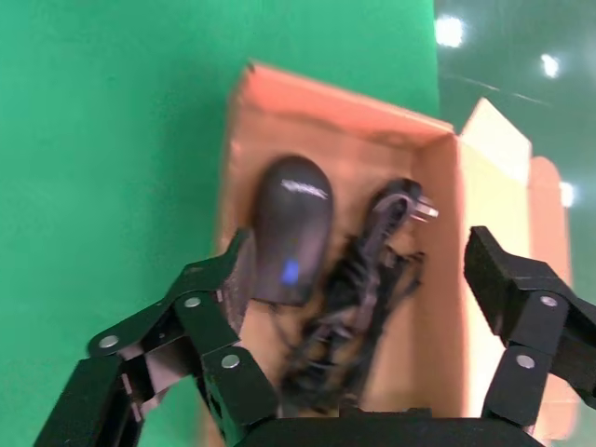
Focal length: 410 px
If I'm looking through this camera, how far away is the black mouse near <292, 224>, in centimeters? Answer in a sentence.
The camera is separated from the black mouse near <292, 224> by 25.3 cm.
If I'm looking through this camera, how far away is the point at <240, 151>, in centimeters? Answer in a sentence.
The camera is separated from the point at <240, 151> by 27.9 cm.
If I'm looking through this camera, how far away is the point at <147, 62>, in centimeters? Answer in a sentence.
The camera is separated from the point at <147, 62> by 27.1 cm.
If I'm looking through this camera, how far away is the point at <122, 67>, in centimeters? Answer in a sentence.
The camera is separated from the point at <122, 67> by 26.4 cm.
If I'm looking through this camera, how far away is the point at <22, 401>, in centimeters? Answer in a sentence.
The camera is separated from the point at <22, 401> by 21.7 cm.
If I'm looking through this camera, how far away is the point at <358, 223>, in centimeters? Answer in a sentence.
The camera is separated from the point at <358, 223> by 30.7 cm.
